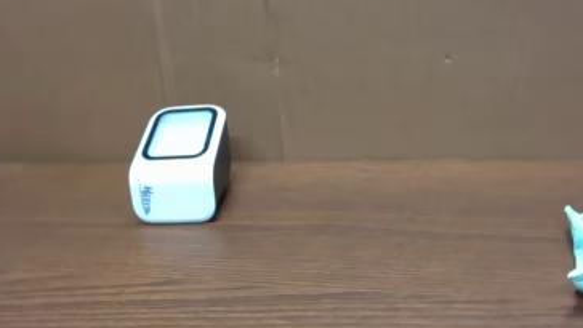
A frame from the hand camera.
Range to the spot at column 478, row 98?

582 mm.

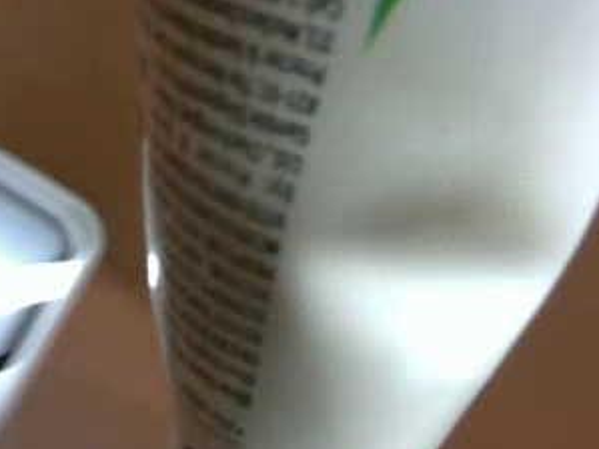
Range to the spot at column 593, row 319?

378 mm.

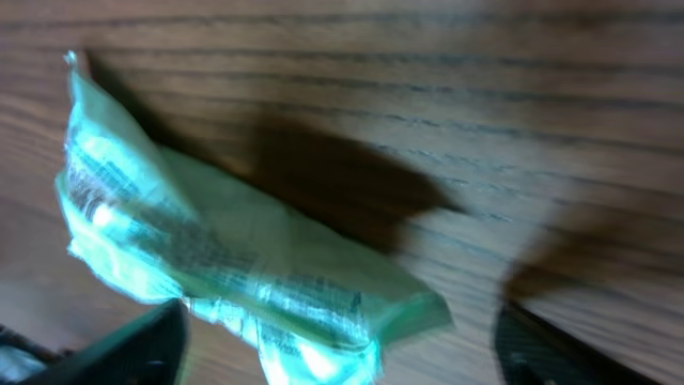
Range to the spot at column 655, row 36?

53 mm.

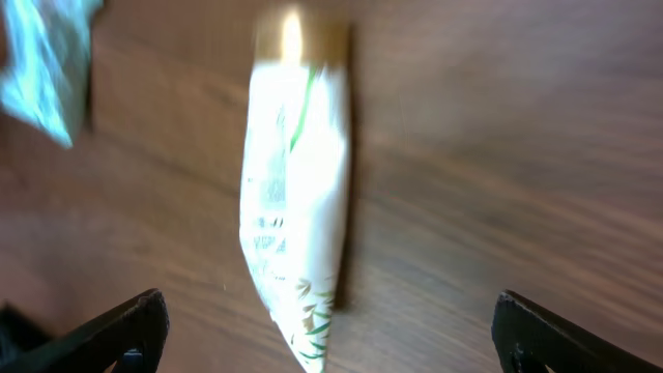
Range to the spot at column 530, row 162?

172 mm.

